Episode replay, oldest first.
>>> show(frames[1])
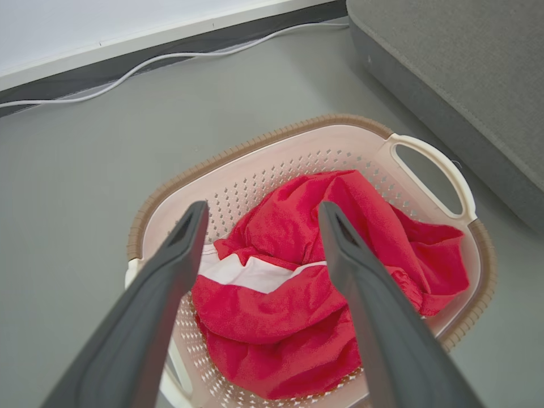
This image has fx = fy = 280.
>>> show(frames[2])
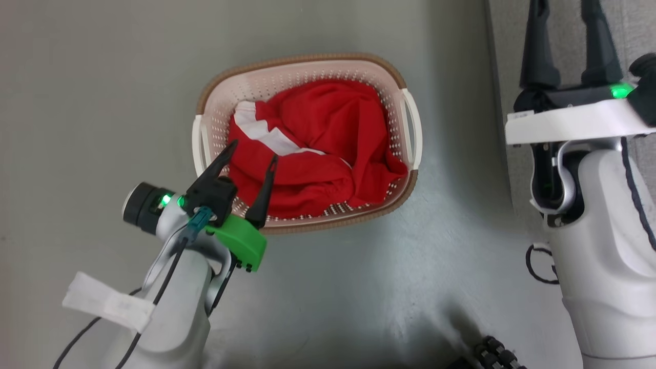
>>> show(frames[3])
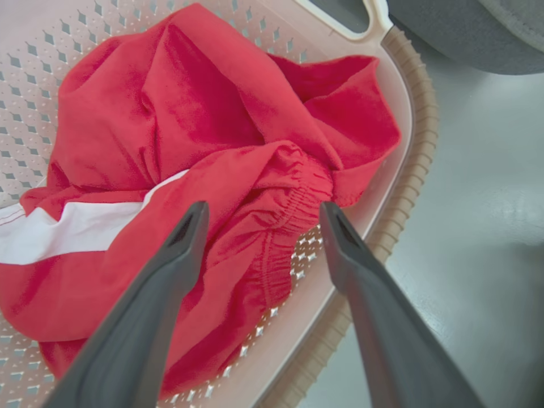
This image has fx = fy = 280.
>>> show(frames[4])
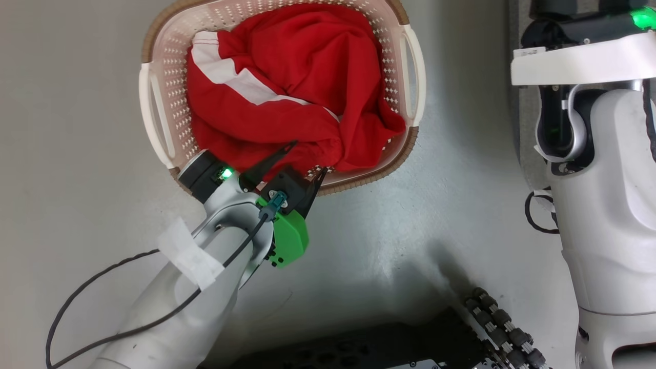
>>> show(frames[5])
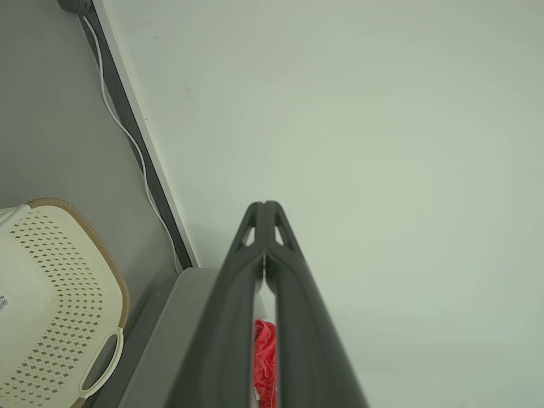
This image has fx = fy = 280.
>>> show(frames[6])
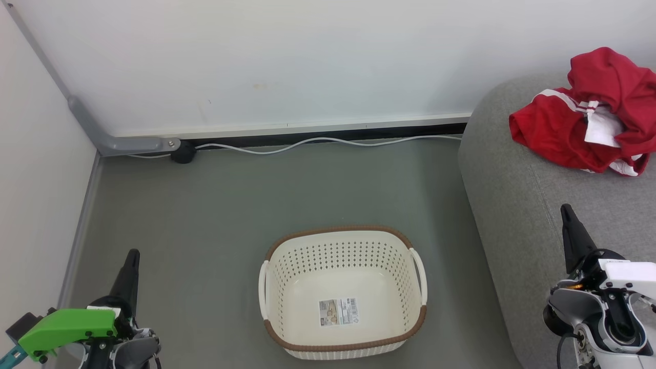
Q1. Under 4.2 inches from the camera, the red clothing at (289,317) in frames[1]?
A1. no

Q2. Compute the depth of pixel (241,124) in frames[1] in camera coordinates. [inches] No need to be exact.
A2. 17 inches

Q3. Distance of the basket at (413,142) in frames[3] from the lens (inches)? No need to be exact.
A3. 5 inches

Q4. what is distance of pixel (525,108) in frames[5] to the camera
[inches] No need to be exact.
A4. 20 inches

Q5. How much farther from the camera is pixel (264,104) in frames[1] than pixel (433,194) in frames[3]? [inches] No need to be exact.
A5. 6 inches

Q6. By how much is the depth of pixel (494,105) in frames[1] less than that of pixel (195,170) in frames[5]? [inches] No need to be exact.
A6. 15 inches

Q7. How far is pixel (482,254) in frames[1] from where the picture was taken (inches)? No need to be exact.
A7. 9 inches

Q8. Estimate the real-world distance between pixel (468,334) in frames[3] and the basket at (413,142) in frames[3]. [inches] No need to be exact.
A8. 10 inches

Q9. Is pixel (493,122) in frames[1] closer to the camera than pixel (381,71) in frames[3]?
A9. no

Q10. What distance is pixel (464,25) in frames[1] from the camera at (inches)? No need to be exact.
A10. 12 inches

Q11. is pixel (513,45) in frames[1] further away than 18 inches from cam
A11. no

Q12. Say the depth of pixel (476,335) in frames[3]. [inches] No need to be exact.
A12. 11 inches

